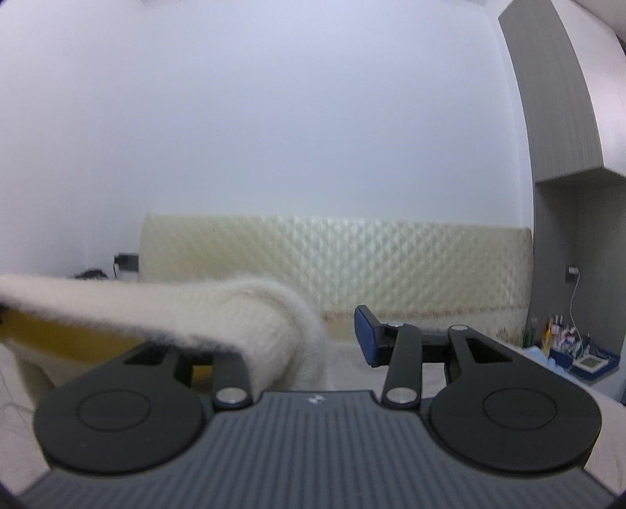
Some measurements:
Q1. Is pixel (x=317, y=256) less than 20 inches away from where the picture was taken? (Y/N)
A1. N.

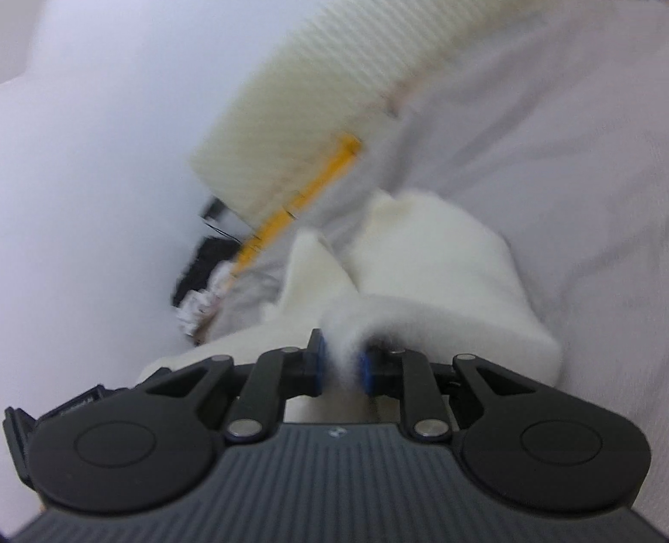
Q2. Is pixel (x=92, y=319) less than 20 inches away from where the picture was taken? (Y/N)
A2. N.

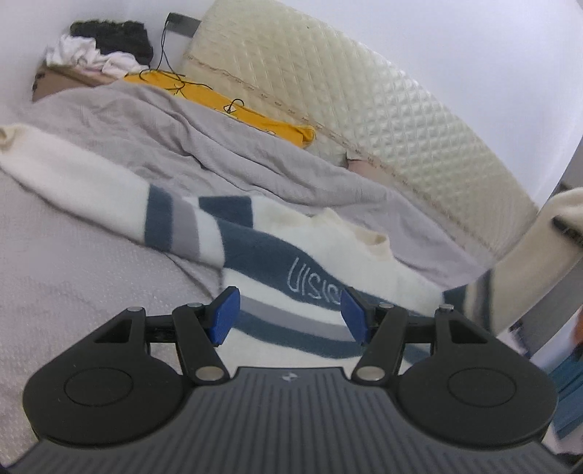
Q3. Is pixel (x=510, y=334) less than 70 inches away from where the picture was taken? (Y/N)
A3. Y.

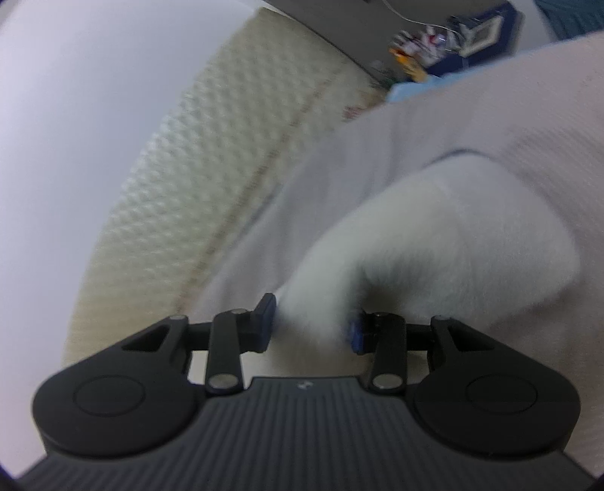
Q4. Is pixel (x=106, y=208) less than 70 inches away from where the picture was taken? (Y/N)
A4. Y.

